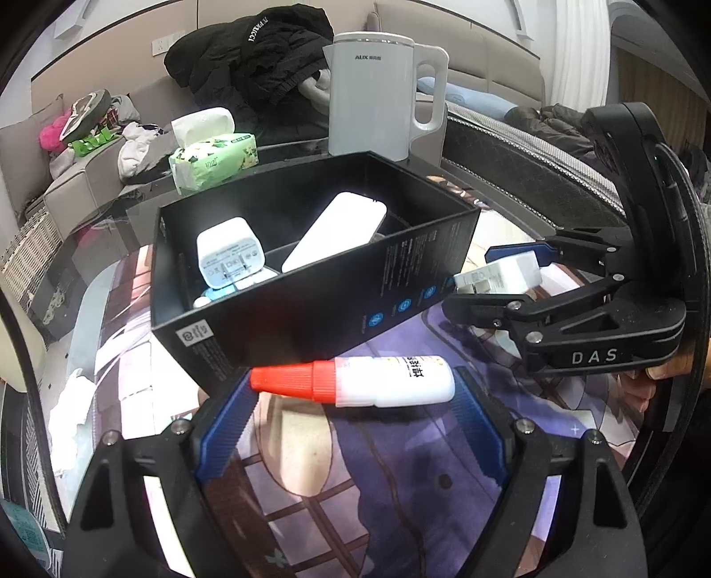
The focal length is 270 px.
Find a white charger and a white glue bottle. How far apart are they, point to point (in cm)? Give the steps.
White charger: pixel (229, 253), depth ~ 15.6 cm
White glue bottle: pixel (390, 386), depth ~ 10.3 cm
Gap across the image ~ 11.1 cm
Depth gap = 15.6 - 10.3 = 5.3 cm
Distance = sqrt(gap across the image**2 + depth gap**2) = sqrt(11.1**2 + 5.3**2) = 12.3 cm
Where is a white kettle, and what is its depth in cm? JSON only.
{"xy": [377, 93], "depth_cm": 32.7}
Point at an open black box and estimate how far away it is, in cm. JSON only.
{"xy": [311, 303], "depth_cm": 11.6}
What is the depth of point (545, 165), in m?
0.640
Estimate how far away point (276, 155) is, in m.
0.437
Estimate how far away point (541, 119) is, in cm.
88.0
